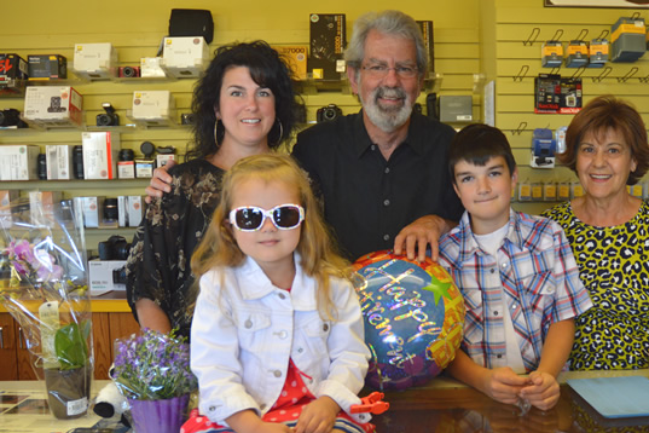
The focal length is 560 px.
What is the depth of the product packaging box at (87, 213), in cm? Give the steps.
Edges: (87, 196), (87, 228)
Actual size ≈ 24.8 cm
Size in the image = 228 − 196 = 32 px
Depth = focal length × actual size / size in the image = 560 × 24.8 / 32 = 434.0 cm
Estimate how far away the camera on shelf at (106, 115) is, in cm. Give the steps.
Edges: (107, 102), (107, 126)
Actual size ≈ 18.7 cm
Size in the image = 126 − 102 = 24 px
Depth = focal length × actual size / size in the image = 560 × 18.7 / 24 = 436.3 cm
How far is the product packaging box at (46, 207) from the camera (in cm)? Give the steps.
Edges: (44, 191), (44, 224)
Actual size ≈ 9.4 cm
Size in the image = 224 − 191 = 33 px
Depth = focal length × actual size / size in the image = 560 × 9.4 / 33 = 159.5 cm
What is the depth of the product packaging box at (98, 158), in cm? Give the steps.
Edges: (100, 131), (100, 179)
Actual size ≈ 36.8 cm
Size in the image = 179 − 131 = 48 px
Depth = focal length × actual size / size in the image = 560 × 36.8 / 48 = 429.3 cm
